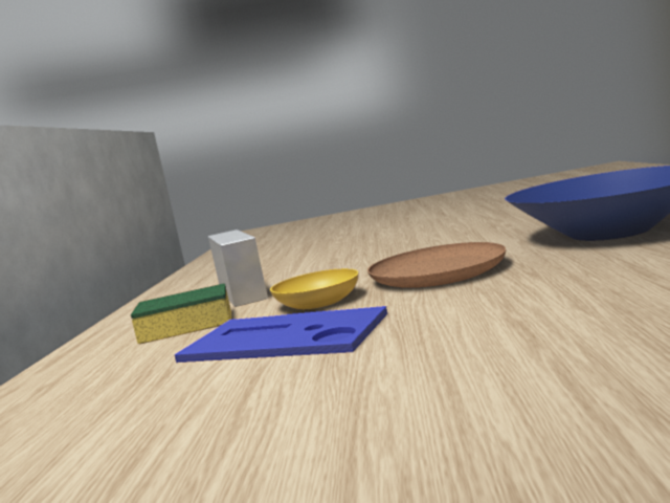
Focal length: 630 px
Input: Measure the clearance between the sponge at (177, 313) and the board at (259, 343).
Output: 0.6 in
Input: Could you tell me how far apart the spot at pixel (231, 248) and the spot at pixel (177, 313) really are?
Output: 4.9 in
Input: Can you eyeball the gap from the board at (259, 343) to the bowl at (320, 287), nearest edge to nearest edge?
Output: 1.0 in
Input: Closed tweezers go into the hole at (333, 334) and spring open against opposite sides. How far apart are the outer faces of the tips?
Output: 1.6 in
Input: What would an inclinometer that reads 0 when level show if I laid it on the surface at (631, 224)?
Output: 38 degrees
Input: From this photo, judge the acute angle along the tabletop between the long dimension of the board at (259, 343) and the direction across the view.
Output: 21 degrees
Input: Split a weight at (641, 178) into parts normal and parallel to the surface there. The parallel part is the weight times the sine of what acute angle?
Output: 42 degrees
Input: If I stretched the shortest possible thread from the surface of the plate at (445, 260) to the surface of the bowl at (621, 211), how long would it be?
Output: 2.2 in
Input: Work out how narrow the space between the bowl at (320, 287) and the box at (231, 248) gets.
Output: 1.8 in
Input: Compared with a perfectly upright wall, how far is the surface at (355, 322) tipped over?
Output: 89 degrees
